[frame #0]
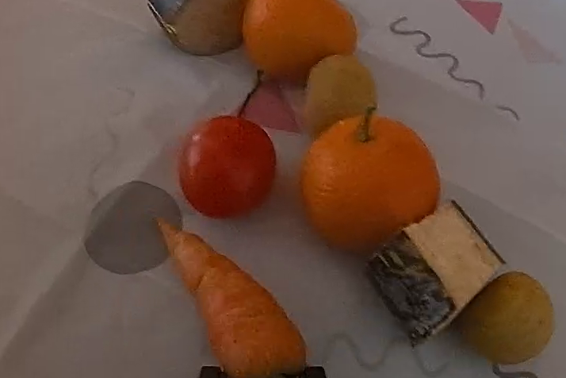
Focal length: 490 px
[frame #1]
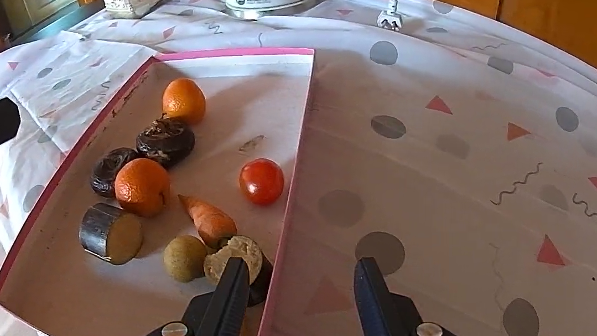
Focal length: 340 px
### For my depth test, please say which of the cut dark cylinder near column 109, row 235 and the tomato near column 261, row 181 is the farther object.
The tomato

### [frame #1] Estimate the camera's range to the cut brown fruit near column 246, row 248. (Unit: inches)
Around 6.9 in

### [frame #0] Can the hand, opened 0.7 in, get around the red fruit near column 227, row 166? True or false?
False

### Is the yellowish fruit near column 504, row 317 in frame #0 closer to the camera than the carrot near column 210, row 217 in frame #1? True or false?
True

